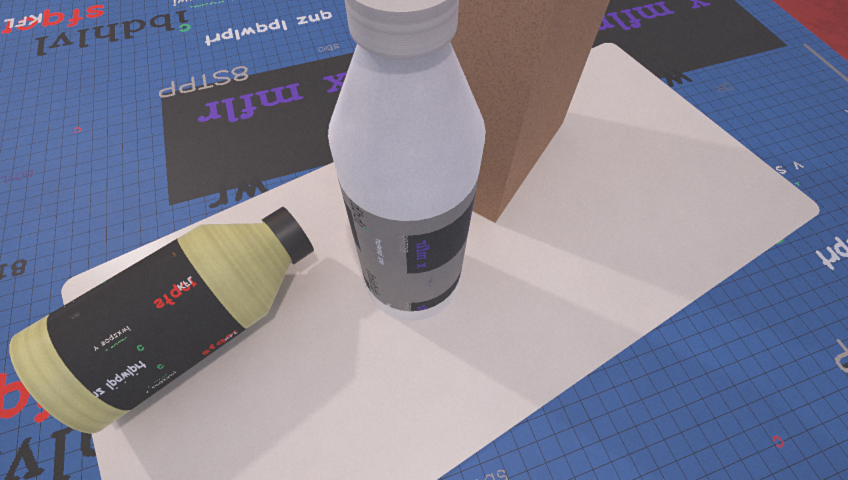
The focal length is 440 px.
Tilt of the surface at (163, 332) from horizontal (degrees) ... 46
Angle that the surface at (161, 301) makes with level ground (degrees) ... 22
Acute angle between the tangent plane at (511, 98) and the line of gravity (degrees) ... 0
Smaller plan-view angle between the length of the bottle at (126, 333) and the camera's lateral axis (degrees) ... 41
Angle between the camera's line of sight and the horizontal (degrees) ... 60
